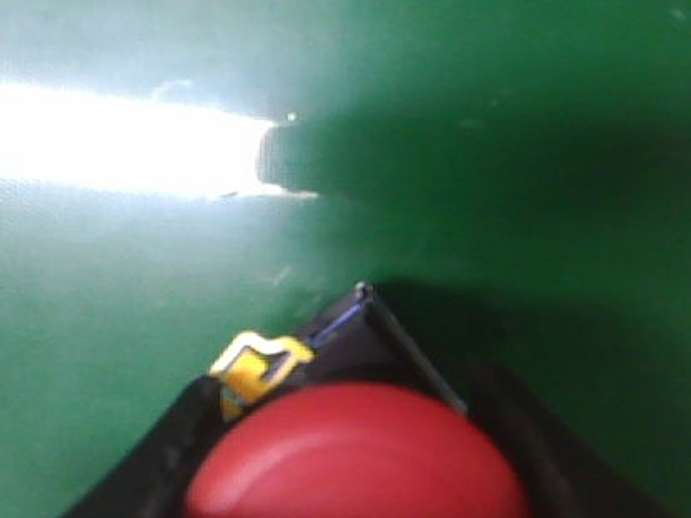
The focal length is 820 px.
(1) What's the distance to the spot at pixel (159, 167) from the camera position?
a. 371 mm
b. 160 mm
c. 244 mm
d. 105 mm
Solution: b
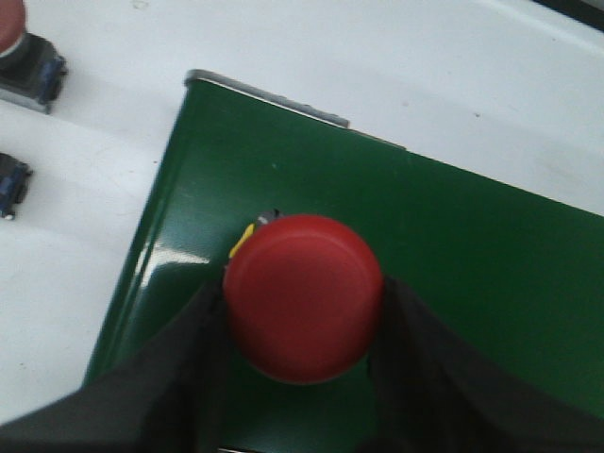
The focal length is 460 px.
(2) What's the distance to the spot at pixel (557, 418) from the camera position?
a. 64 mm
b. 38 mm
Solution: a
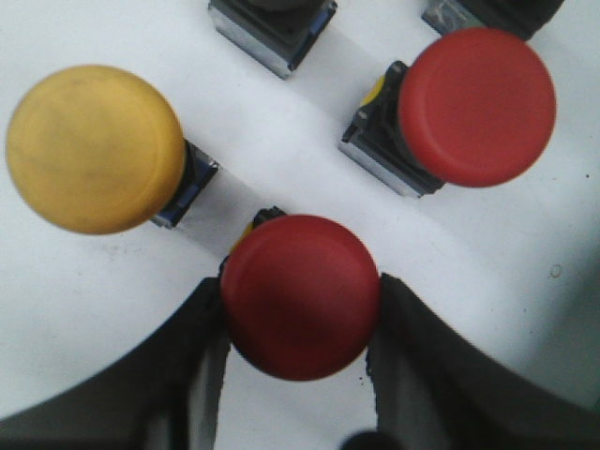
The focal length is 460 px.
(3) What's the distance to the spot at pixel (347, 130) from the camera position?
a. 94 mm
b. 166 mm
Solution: b
